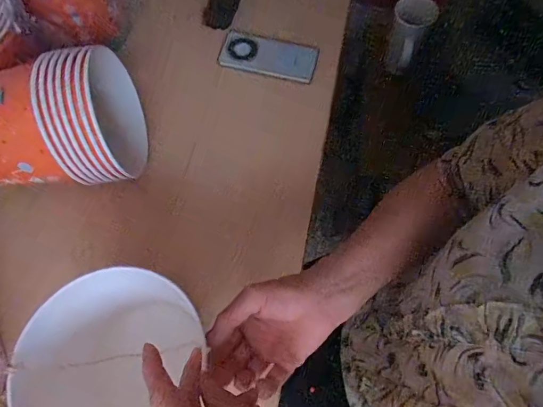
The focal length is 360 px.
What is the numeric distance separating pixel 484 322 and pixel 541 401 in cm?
5.4

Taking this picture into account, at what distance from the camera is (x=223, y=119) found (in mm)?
690

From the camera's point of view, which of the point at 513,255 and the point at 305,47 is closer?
the point at 513,255

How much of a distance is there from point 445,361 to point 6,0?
62.0cm

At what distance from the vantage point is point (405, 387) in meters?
0.351

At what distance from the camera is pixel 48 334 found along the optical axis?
1.077ft

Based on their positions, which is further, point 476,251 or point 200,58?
point 200,58

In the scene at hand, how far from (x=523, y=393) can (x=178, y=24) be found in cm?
68.9

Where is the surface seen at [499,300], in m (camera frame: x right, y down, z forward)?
(0.162, 0.069, 0.253)

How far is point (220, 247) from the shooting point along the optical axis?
0.629 metres

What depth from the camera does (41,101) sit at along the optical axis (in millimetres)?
394

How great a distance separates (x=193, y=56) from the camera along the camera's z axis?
652mm

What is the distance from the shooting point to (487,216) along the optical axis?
0.935 ft

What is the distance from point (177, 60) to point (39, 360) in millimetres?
509

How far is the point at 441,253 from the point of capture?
0.331 metres

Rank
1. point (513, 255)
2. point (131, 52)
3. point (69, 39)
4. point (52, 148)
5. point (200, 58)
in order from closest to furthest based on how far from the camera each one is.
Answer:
point (513, 255) → point (52, 148) → point (69, 39) → point (131, 52) → point (200, 58)

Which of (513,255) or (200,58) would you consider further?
(200,58)

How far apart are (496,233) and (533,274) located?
0.039 meters

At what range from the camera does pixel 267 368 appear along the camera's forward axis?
36.3cm

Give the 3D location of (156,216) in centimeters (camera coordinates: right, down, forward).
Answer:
(-18.9, 2.1, 58.7)

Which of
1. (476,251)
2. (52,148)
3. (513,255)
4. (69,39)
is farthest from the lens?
(69,39)

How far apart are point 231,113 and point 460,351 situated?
55.9 centimetres

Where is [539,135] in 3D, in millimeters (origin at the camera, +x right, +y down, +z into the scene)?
(207, -52, 275)
